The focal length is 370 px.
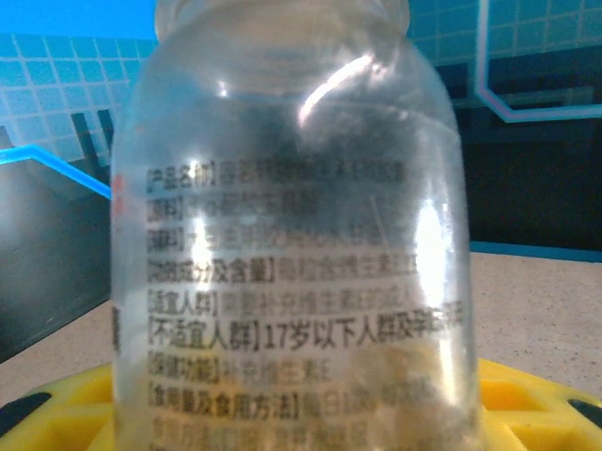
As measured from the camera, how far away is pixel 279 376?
4.6cm

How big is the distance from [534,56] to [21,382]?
2.638ft

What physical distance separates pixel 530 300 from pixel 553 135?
0.850 ft

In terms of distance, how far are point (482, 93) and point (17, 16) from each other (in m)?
0.66

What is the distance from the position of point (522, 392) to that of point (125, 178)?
0.240ft

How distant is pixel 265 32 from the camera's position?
53mm

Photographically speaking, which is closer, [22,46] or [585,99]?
[22,46]

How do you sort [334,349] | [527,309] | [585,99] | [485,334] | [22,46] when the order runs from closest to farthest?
[334,349]
[485,334]
[527,309]
[22,46]
[585,99]

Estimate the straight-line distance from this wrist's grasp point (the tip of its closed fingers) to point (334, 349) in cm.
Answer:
5.0

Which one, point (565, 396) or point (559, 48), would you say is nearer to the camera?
point (565, 396)

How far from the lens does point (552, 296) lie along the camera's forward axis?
0.46 metres

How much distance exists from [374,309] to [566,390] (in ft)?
0.13

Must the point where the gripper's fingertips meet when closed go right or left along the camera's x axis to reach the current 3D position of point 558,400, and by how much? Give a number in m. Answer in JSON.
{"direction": "right", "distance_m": 0.040}

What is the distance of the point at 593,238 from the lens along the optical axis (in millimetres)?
567

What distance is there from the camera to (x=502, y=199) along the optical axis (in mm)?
610

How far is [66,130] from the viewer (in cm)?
53.3

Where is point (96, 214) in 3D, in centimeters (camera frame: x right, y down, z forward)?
(-32.7, -1.7, 58.2)

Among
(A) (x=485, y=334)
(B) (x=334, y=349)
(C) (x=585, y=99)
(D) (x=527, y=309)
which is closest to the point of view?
(B) (x=334, y=349)

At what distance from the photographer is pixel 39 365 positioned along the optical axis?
46.3 centimetres

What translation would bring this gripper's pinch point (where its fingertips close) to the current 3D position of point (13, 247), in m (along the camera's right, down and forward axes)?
(-0.385, -0.004, 0.391)

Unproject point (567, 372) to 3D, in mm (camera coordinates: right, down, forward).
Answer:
(257, 142, 349)

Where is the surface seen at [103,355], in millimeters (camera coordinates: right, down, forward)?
(-253, 168, 465)

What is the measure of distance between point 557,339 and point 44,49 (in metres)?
0.74

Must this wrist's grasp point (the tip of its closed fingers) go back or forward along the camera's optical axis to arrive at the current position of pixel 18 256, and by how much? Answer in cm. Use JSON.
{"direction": "forward", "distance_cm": 39.6}

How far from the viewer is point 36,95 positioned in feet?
1.63

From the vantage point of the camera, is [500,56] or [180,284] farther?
[500,56]

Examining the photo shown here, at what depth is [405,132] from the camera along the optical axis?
0.05 metres
